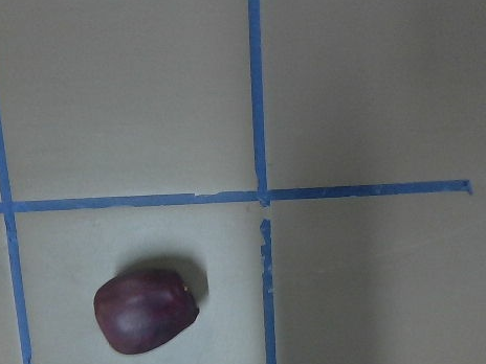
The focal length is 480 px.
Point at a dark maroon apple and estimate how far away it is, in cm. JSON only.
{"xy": [144, 308], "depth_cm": 39.8}
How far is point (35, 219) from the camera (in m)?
0.442
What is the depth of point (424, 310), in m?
0.442
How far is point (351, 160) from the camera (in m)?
0.419
